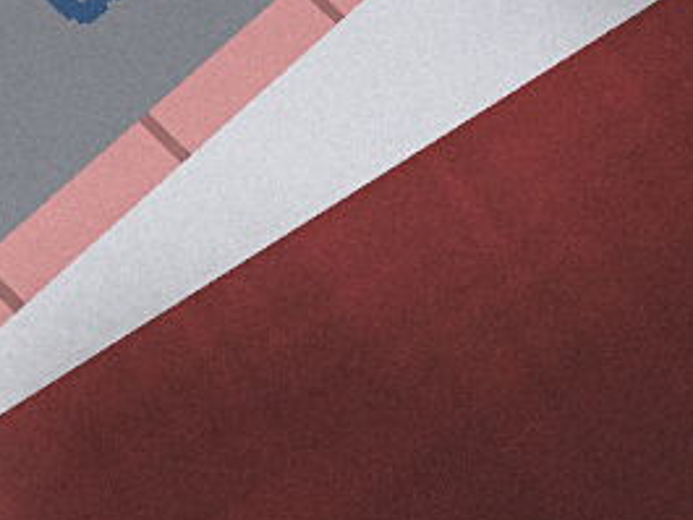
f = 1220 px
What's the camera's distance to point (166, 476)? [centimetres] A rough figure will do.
Looks like 15 centimetres.
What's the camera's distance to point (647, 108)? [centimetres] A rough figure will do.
Looks like 17 centimetres.
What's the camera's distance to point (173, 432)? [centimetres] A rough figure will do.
Looks like 16 centimetres.
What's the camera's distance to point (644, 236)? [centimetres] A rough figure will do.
Looks like 17 centimetres.
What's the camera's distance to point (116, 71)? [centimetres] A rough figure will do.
Looks like 17 centimetres.
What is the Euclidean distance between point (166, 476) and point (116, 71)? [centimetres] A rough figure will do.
Around 5 centimetres, point to point.
